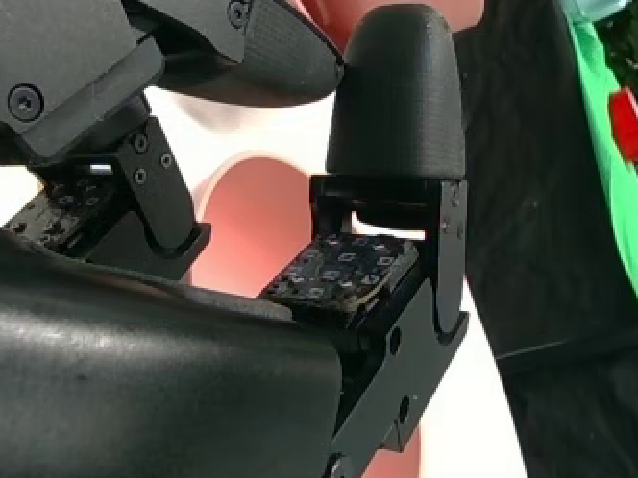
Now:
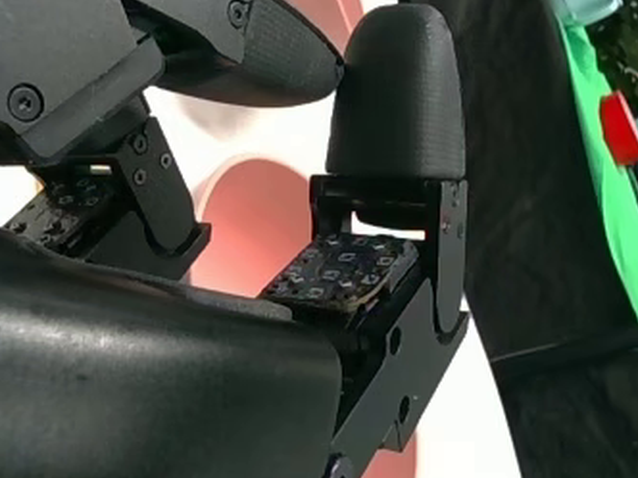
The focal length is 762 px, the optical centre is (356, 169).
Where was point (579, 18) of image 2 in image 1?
[587, 14]
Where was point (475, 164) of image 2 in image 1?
[482, 161]
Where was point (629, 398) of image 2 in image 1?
[636, 396]
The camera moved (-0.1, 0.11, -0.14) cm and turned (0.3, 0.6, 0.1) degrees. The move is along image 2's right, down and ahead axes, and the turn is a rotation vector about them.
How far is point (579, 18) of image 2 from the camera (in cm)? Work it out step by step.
Same point in image 1: (587, 14)
Lens distortion: small
Corrected for the turn = (587, 14) rotated by (-0.3, -0.6, -0.1) degrees = (578, 18)
Parallax in x = 578 - 579 = -1 px, too small to triangulate
Depth by eye ≈ 110.1 cm
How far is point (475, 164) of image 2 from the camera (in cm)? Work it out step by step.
Same point in image 1: (482, 161)
Lens distortion: small
Corrected for the turn = (482, 161) rotated by (-0.3, -0.6, -0.1) degrees = (474, 165)
Parallax in x = 474 - 475 = -1 px, too small to triangulate
Depth by eye ≈ 104.1 cm
